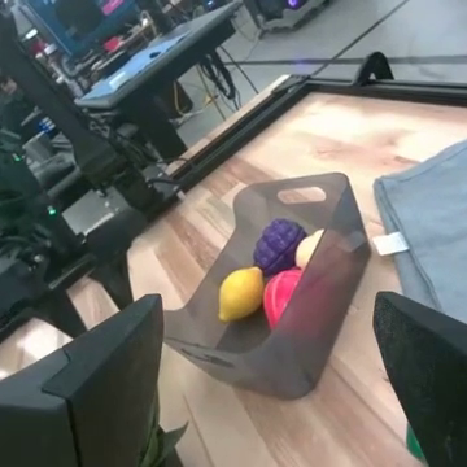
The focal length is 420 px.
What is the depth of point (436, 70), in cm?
239.7
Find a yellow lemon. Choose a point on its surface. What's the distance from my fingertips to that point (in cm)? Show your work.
Where the fingertips would meet: at (270, 306), depth ≈ 10.9 cm
Yellow lemon: at (241, 289), depth ≈ 40.9 cm
Ahead = object depth - fingertip depth = 40.9 - 10.9 = 30.0 cm
Right of the fingertips ≈ 0.1 cm
Down from the fingertips ≈ 3.5 cm
Straight-line distance = √(ahead² + right² + down²) = √(30.0² + 0.1² + 3.5²) = 30.2 cm
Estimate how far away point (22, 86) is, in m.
0.565
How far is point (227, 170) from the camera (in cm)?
72.6
